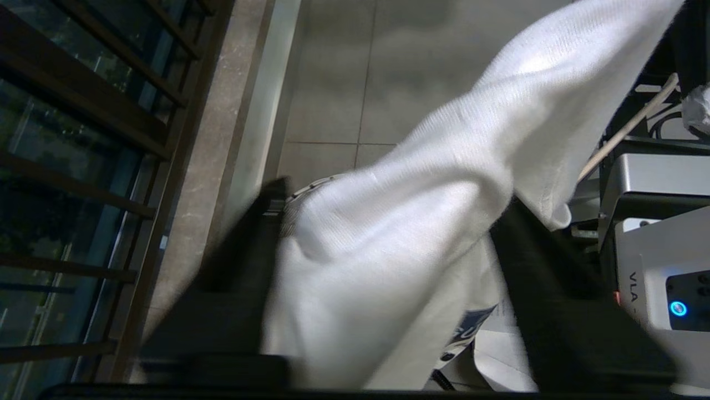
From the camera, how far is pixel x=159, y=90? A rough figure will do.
32 inches

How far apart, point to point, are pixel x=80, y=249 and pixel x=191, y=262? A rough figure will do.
8 inches

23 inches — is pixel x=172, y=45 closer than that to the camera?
No

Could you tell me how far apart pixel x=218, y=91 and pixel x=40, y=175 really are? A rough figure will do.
17 inches

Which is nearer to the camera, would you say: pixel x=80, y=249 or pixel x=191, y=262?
Pixel x=80, y=249

